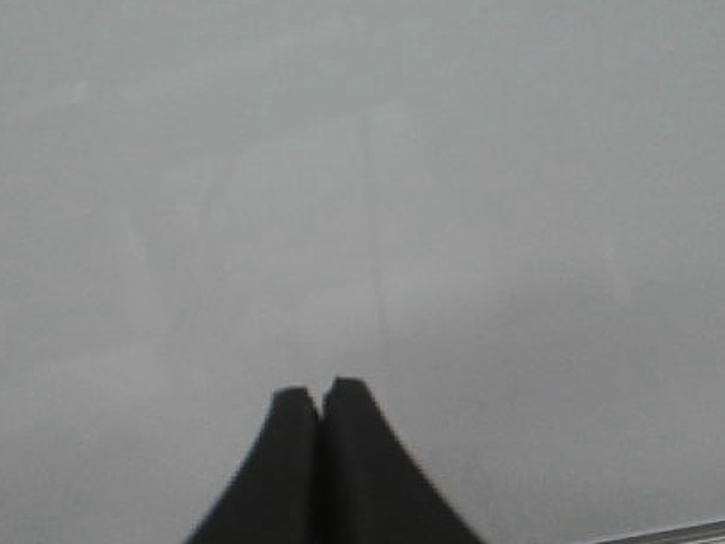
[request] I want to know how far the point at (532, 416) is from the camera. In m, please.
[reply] Relative to the camera, the point at (532, 416) sits at a depth of 0.311 meters.
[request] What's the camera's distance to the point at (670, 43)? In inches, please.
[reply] From where the picture was taken, the point at (670, 43) is about 9.8 inches away.
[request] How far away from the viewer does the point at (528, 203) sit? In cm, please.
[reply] The estimated depth of the point at (528, 203) from the camera is 27.2 centimeters.
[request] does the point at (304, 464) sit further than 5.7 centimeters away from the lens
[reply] Yes.
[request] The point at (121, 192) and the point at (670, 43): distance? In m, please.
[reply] Measured in 3D, the distance from the point at (121, 192) to the point at (670, 43) is 0.172 meters.
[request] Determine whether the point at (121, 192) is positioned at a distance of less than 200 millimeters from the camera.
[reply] No.
